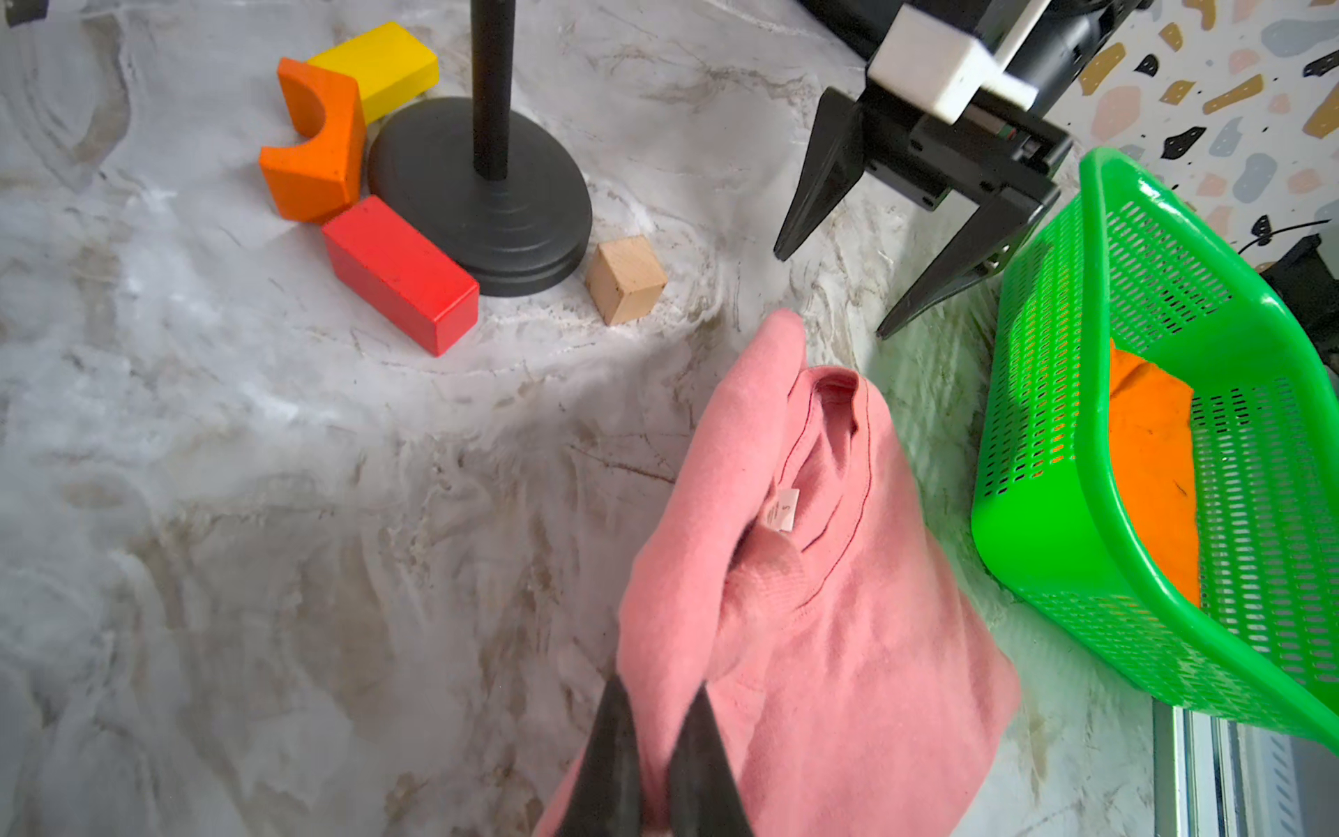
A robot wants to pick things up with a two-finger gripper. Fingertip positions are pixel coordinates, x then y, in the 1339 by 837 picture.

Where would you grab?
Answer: [[572, 277], [669, 303]]

